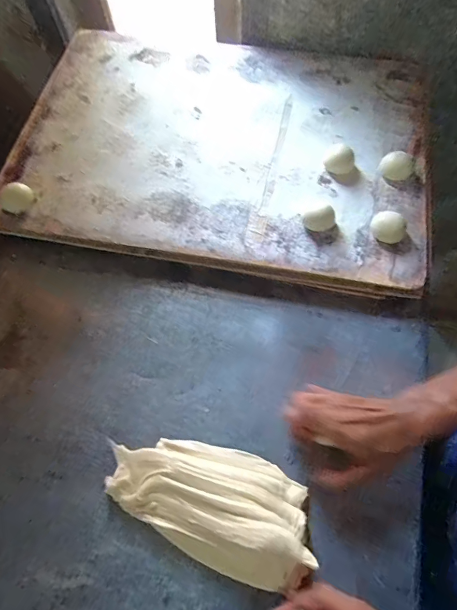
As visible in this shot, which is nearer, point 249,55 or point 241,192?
point 241,192

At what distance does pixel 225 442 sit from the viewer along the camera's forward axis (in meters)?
0.456

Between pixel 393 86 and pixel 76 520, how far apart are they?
0.753 metres

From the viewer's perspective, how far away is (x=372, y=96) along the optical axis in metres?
0.622

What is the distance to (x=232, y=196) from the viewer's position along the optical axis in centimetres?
55.0

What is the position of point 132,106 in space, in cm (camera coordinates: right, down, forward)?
(-15.5, -32.1, 63.3)

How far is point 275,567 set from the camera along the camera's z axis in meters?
0.383

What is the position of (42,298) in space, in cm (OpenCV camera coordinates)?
(-25.4, -0.9, 54.5)

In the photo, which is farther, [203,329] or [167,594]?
[203,329]

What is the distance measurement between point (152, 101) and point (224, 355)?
1.421 feet

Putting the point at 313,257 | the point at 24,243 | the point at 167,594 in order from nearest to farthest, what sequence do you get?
1. the point at 167,594
2. the point at 313,257
3. the point at 24,243

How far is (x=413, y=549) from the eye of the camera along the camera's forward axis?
40.9 centimetres

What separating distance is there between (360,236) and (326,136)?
18.5 cm

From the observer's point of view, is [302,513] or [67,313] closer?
[302,513]

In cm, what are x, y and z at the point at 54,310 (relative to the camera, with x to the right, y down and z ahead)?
(-23.3, 0.7, 53.6)

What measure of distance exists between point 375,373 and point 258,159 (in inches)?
13.18

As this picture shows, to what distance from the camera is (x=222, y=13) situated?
2.362 ft

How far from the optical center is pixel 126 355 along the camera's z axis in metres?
0.503

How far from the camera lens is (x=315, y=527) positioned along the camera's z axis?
421mm

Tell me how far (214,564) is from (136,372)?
8.66 inches

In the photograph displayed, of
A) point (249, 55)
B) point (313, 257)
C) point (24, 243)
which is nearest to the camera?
point (313, 257)

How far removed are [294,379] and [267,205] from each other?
0.236m

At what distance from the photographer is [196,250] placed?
0.517 meters
